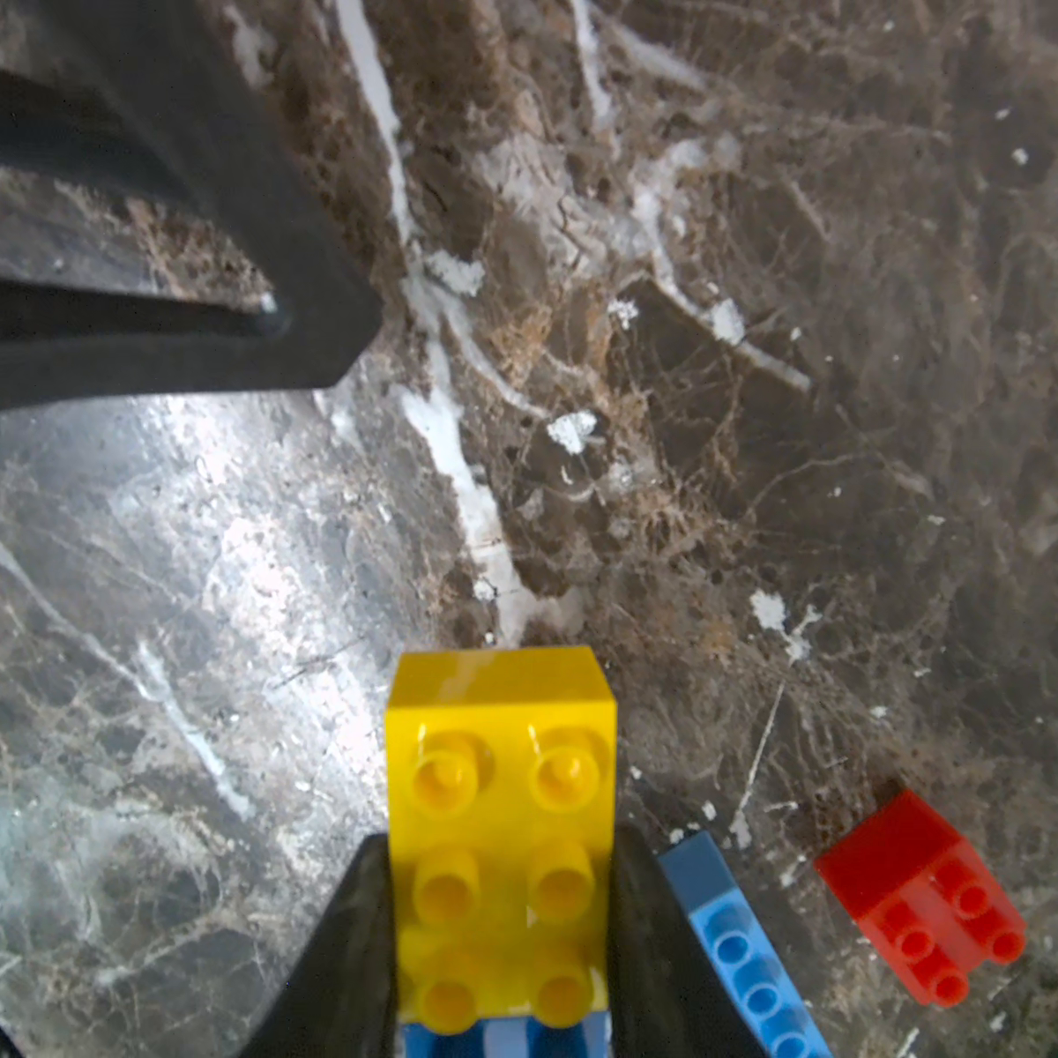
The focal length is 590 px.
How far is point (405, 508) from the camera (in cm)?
13.2
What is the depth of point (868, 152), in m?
0.124
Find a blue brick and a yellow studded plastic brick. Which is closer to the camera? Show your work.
Blue brick: pixel (765, 997), depth ≈ 14.0 cm
Yellow studded plastic brick: pixel (501, 721), depth ≈ 8.1 cm
Comparison: 8.1 < 14.0
Closer to the camera: yellow studded plastic brick
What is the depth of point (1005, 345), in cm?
13.4
